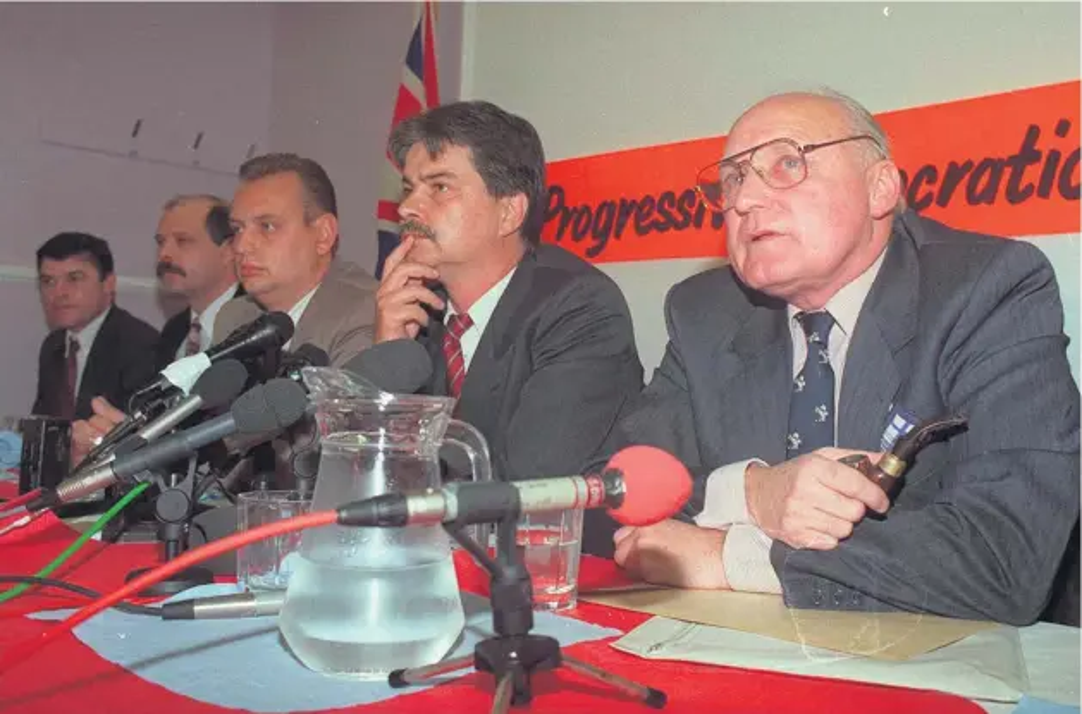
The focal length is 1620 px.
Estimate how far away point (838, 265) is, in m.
2.011
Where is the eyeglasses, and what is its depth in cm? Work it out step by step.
Location: (764, 164)
Edges: (695, 191), (869, 135)
Apparent span = √((869 - 695)² + (191 - 135)²) = 183 px
Real span ≈ 22.6 cm
Distance = focal length × real span / apparent span = 1620 × 22.6 / 183 = 200.1 cm
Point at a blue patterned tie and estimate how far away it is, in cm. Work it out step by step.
Location: (812, 391)
Edges: (805, 453), (819, 312)
Apparent span = √((819 - 805)² + (453 - 312)²) = 142 px
Real span ≈ 17.2 cm
Distance = focal length × real span / apparent span = 1620 × 17.2 / 142 = 196.2 cm
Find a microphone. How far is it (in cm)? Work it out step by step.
Location: (496, 501)
Edges: (341, 515), (688, 480)
Apparent span = √((688 - 341)² + (515 - 480)²) = 349 px
Real span ≈ 26.0 cm
Distance = focal length × real span / apparent span = 1620 × 26.0 / 349 = 120.7 cm
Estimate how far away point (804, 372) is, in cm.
200.0
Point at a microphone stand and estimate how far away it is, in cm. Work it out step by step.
Location: (176, 532)
Edges: (171, 594), (191, 455)
Apparent span = √((191 - 171)² + (594 - 455)²) = 140 px
Real span ≈ 14.4 cm
Distance = focal length × real span / apparent span = 1620 × 14.4 / 140 = 166.6 cm
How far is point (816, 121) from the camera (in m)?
1.993
